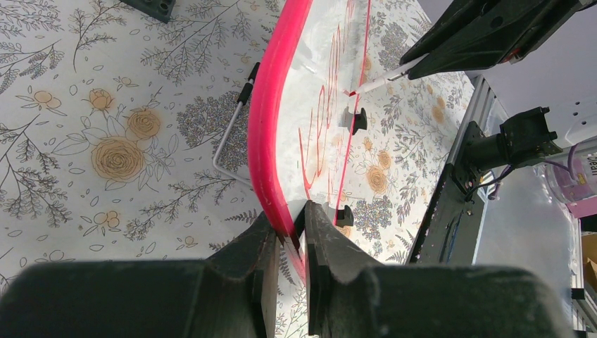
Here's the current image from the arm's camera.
How far is the marker at (392,75) from the end of the gripper fingers in centimetres?
19.3 cm.
